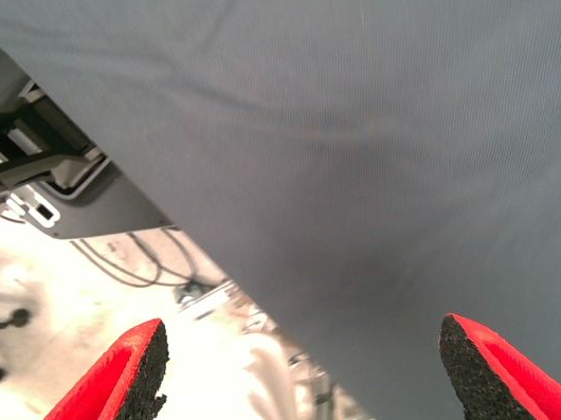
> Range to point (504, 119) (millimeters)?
190 millimeters
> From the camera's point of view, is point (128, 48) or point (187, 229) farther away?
point (187, 229)
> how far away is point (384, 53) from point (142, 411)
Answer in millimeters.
169 millimeters
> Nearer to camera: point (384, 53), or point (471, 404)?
point (471, 404)
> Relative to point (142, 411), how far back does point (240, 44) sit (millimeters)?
113 millimeters
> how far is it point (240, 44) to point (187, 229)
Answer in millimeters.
103 millimeters
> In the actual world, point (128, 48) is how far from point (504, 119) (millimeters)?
177 millimeters
